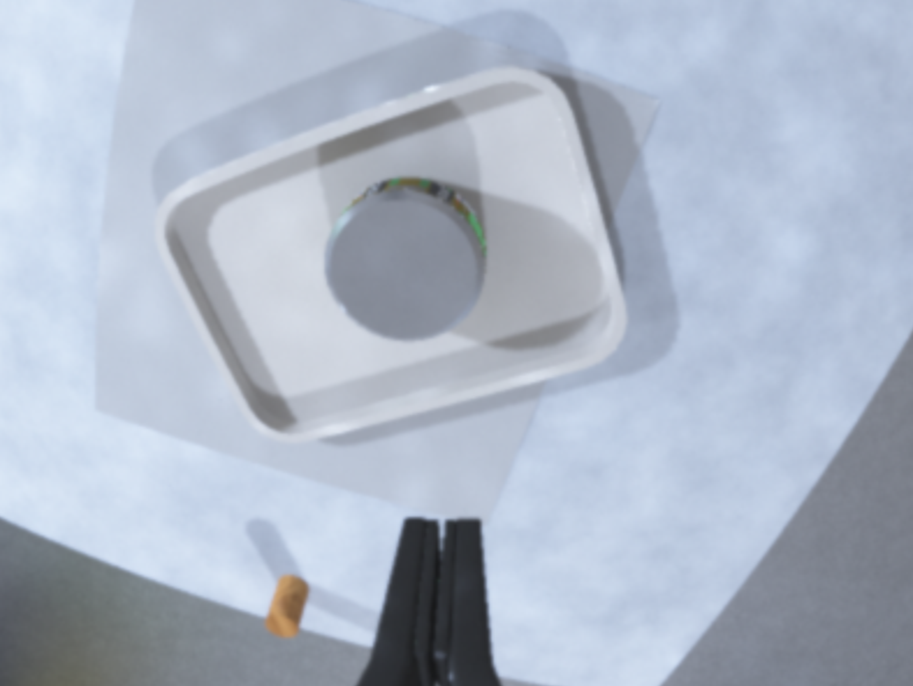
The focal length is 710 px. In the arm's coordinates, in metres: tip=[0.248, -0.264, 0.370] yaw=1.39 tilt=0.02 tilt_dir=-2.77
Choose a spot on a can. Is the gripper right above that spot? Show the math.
Can: at (406, 260)
Where the gripper would land: (487, 155)
Error right in the image ≈ -0.041 m
Error up in the image ≈ -0.046 m
Image right, in the arm's axes = (cos(yaw), sin(yaw)) = (cos(1.39), sin(1.39)) = (0.180, 0.984)
Image up, in the arm's axes = (-sin(yaw), cos(yaw)) = (-0.984, 0.180)
Move = error right * image right + error up * image up = -0.041 * (0.180, 0.984) + (-0.046) * (-0.984, 0.180) = (0.038, -0.049) m
Target = tip + move = (0.248, -0.264) + (0.038, -0.049) = (0.286, -0.313) m
Length of the move = sqrt(0.038^2 + (-0.049)^2) = 0.062 m
Lined up (within 0.02 m)? 0.062 >= 0.02, so no
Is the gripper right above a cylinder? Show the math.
Cylinder: at (288, 606)
Where the gripper would land: (487, 155)
Error right in the image ≈ -0.157 m
Error up in the image ≈ -0.319 m
Image right, in the arm's axes = (cos(yaw), sin(yaw)) = (cos(1.39), sin(1.39)) = (0.180, 0.984)
Image up, in the arm's axes = (-sin(yaw), cos(yaw)) = (-0.984, 0.180)
Move = error right * image right + error up * image up = -0.157 * (0.180, 0.984) + (-0.319) * (-0.984, 0.180) = (0.286, -0.212) m
Target = tip + move = (0.248, -0.264) + (0.286, -0.212) = (0.534, -0.476) m
Length of the move = sqrt(0.286^2 + (-0.212)^2) = 0.356 m
Lined up (within 0.02 m)? 0.356 >= 0.02, so no
